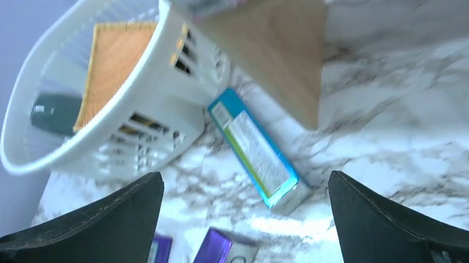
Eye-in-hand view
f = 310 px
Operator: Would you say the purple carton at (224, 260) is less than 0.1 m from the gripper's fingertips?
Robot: no
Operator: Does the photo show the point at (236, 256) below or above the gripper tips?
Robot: below
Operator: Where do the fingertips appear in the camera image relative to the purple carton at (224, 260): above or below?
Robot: above
